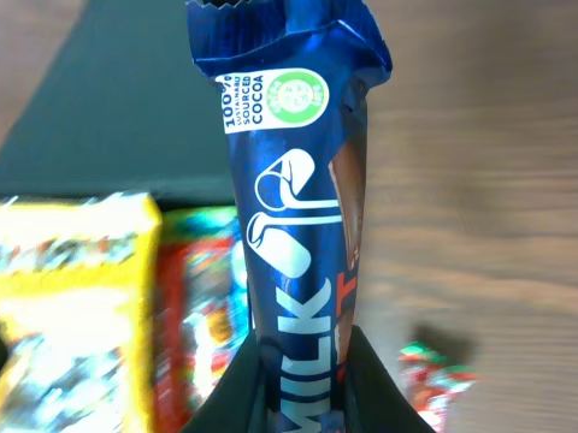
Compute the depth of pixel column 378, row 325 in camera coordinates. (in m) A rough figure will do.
Somewhere near 0.26 m.
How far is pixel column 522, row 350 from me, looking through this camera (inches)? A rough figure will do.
Roughly 9 in.
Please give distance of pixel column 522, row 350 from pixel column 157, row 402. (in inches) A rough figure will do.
About 9 in.
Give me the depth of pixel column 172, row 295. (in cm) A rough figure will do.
About 24 cm.
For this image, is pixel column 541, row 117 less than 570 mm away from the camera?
yes
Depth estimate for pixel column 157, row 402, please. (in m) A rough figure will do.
0.23 m.
